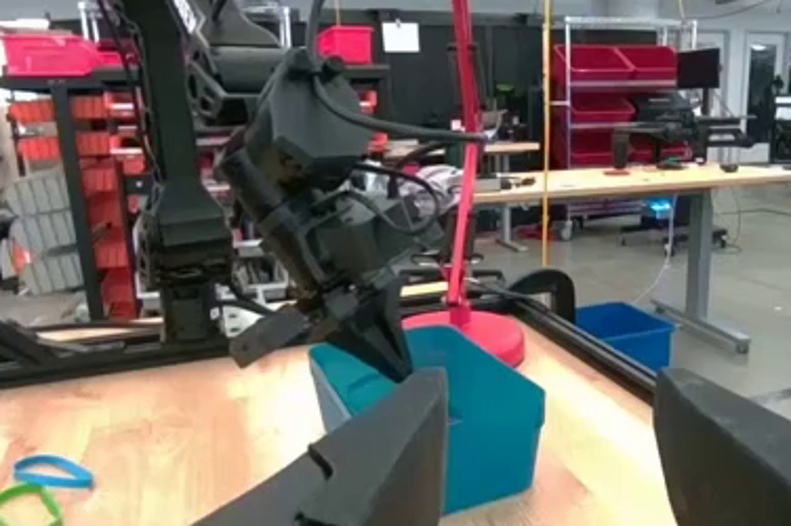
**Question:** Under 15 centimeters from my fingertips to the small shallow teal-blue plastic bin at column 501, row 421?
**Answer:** no

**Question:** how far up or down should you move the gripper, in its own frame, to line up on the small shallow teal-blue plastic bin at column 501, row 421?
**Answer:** 18.0 centimeters down

